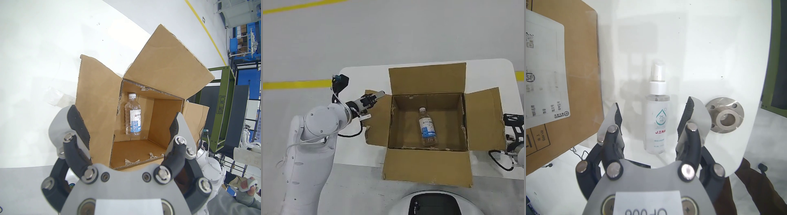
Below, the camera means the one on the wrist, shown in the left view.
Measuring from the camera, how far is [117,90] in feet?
0.65

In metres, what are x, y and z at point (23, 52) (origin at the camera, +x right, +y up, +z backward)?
(-0.276, 0.150, -0.234)

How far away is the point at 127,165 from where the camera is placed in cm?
27.3

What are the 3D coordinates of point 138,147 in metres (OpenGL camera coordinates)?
(0.048, -0.160, -0.403)

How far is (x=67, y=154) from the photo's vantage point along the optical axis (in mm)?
71

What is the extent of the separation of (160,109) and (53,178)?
0.47 meters

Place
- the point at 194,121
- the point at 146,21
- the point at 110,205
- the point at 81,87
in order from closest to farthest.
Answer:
1. the point at 110,205
2. the point at 81,87
3. the point at 194,121
4. the point at 146,21

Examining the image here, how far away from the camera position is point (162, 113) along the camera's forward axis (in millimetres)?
469

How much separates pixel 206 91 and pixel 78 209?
5.574 feet

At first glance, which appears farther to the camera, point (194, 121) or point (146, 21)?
point (146, 21)

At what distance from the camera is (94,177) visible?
56 millimetres

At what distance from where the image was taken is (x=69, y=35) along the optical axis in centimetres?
28.6

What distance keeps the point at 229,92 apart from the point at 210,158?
0.95 meters

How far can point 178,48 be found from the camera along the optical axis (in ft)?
0.62

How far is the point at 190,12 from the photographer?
5.585 ft

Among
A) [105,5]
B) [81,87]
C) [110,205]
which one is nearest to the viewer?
[110,205]

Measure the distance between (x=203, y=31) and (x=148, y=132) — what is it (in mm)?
2968

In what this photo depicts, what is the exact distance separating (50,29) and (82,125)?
1.118 ft

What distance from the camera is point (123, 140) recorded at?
1.444ft

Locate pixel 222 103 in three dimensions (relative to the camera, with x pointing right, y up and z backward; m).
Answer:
(0.785, 0.041, -0.758)

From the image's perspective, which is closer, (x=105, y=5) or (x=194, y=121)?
(x=105, y=5)

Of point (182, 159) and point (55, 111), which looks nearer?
point (182, 159)

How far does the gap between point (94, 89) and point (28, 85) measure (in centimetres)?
24.0
